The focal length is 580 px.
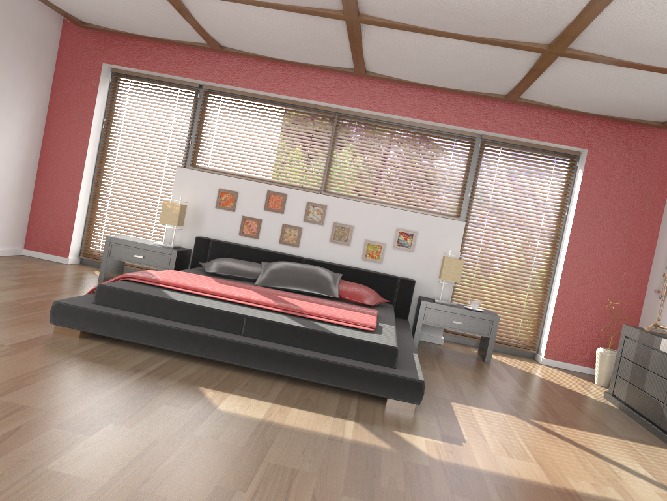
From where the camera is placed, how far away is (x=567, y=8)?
10.5ft

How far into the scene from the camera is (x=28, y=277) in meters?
4.88

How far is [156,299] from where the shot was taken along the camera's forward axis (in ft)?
11.3

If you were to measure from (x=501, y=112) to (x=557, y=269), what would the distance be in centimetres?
164

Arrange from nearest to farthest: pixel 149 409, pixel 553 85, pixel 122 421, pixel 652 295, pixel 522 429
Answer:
pixel 122 421
pixel 149 409
pixel 522 429
pixel 553 85
pixel 652 295

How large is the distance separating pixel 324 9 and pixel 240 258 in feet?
8.12

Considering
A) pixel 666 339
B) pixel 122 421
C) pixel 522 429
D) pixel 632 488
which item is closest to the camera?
pixel 122 421

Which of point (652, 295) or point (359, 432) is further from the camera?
point (652, 295)

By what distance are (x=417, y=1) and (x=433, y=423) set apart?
2.43 metres

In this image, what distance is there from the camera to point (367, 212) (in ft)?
18.4

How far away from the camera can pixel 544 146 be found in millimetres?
5693

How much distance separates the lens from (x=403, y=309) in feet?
17.8

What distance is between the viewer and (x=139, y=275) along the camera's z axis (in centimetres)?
384

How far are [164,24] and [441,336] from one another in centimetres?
378

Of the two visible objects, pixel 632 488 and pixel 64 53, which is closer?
pixel 632 488

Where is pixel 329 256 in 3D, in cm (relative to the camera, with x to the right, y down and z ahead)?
(-4, 6, 566)

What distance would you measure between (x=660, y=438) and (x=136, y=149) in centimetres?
536

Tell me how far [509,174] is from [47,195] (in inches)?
187

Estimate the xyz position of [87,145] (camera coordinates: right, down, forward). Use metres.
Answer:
(-2.53, -1.08, 5.95)

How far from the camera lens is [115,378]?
9.15 feet

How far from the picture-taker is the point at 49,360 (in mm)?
2865

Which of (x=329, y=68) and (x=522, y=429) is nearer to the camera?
(x=522, y=429)

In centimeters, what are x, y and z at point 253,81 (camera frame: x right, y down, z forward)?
(-80, -169, 578)
